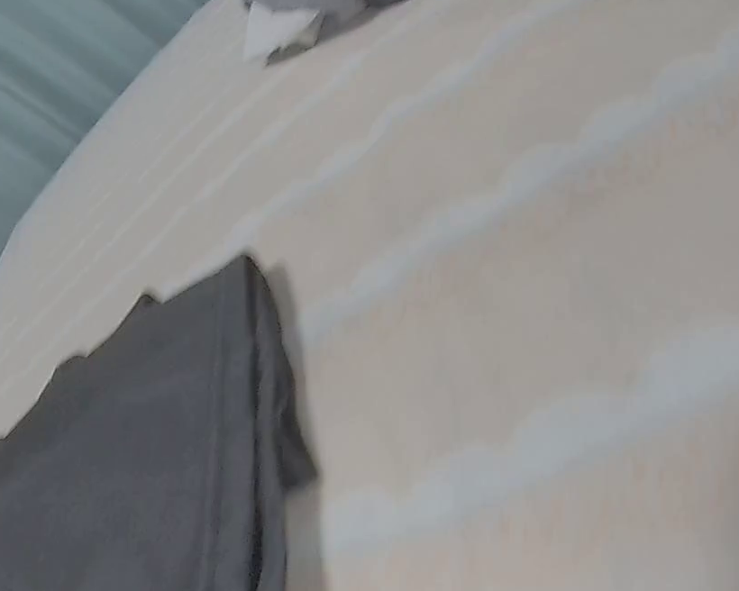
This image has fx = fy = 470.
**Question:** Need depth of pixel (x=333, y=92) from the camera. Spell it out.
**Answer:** Twenty-six centimetres.

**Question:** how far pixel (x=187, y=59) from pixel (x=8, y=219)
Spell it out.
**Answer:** One hundred thirty-five centimetres.

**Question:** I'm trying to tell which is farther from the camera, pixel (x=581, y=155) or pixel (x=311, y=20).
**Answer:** Pixel (x=311, y=20).

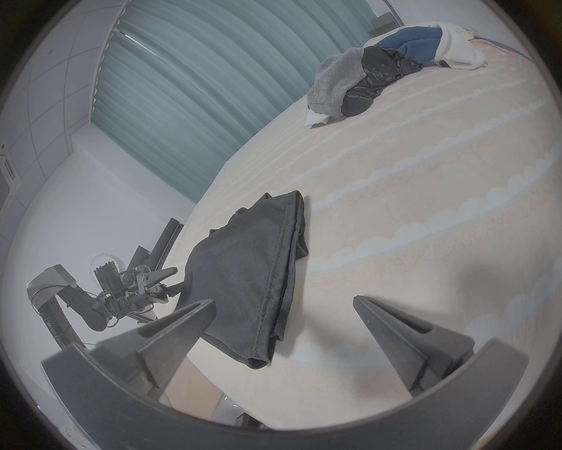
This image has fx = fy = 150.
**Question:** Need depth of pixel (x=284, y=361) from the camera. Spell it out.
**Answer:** Ten centimetres.

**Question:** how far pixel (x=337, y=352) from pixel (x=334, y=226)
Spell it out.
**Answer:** Eleven centimetres.

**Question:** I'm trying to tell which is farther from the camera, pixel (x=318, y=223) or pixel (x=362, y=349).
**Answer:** Pixel (x=318, y=223).

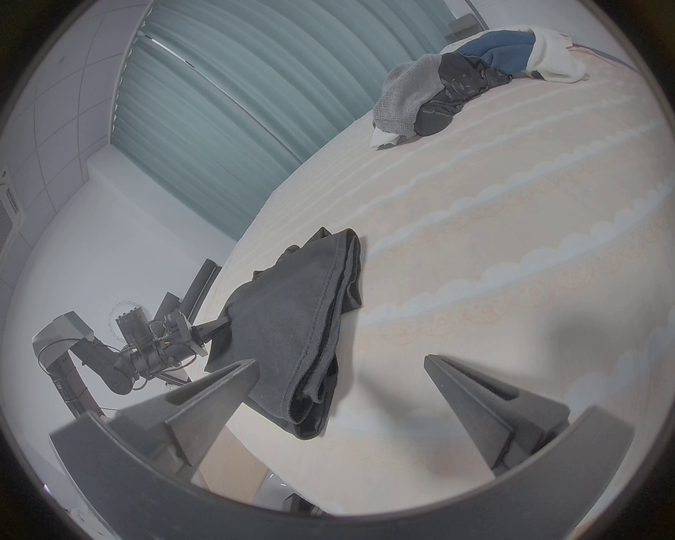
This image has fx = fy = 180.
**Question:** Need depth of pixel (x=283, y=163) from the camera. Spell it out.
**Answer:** One hundred forty-nine centimetres.

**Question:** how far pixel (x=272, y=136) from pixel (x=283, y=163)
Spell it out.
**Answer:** Twenty-six centimetres.

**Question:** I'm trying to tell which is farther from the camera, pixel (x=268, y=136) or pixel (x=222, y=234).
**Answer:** Pixel (x=222, y=234).

